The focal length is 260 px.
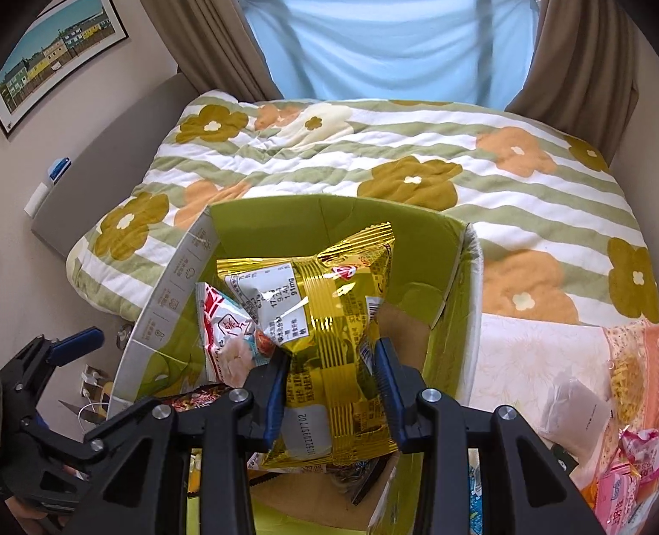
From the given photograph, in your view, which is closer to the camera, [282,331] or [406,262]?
[282,331]

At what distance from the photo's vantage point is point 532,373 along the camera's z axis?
0.19m

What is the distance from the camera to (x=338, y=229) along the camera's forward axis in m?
0.23

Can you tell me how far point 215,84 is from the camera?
1013 mm

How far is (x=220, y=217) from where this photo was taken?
9.60 inches

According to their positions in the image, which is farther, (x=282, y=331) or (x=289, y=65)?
(x=289, y=65)

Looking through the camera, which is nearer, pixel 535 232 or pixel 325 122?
pixel 535 232

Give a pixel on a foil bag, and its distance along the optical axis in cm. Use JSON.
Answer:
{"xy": [328, 304], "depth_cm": 9.3}

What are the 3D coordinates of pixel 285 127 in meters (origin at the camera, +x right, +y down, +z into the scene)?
(-0.165, -0.524, 0.871)

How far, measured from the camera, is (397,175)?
64.2 centimetres

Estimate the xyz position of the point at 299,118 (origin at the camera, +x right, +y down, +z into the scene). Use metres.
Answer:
(-0.114, -0.559, 0.862)

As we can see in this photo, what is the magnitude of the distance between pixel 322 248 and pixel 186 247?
0.440 feet

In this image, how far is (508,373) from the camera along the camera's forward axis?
204 millimetres

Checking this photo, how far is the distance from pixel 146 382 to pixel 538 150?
1.07 metres

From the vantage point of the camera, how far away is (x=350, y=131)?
2.634 feet

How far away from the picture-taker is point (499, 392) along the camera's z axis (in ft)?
0.64

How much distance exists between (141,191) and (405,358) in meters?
0.99

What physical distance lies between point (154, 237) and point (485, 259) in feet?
2.80
